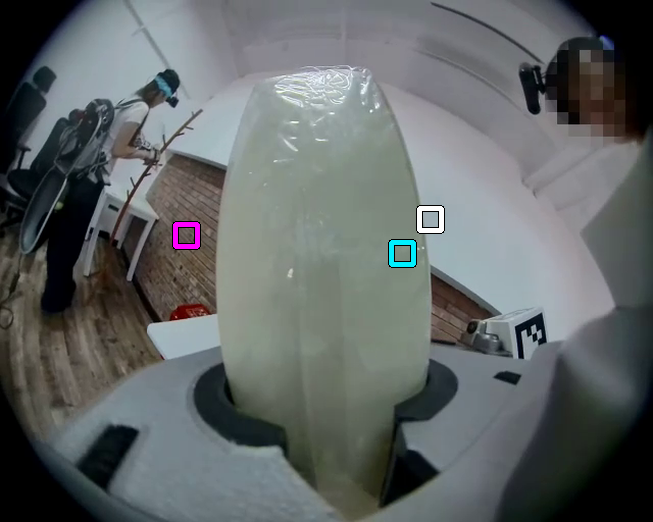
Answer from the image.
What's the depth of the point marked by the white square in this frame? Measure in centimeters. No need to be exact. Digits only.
70
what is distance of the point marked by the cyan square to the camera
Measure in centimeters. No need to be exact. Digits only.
5
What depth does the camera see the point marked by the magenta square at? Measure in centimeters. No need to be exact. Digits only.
97
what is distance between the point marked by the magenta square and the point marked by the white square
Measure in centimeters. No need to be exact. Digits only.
167
